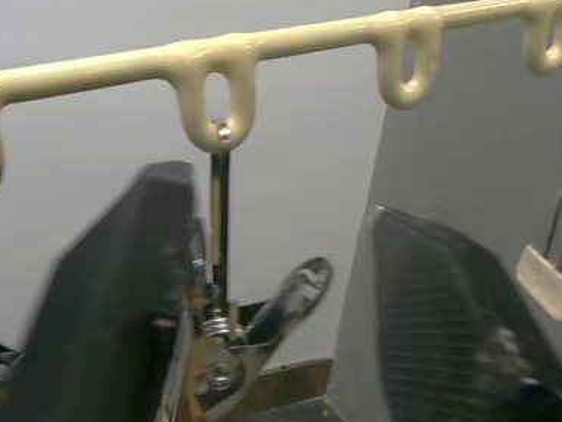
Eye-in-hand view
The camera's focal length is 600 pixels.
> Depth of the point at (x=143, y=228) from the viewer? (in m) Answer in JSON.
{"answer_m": 0.076}
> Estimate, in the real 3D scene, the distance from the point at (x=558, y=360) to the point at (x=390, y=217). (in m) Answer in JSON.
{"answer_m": 0.038}
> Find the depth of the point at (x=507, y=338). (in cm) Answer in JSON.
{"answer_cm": 7.0}
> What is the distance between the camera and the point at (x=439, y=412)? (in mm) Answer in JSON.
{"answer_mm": 76}
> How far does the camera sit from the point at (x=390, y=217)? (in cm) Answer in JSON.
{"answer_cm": 10.2}
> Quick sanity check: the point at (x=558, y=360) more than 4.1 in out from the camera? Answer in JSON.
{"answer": false}
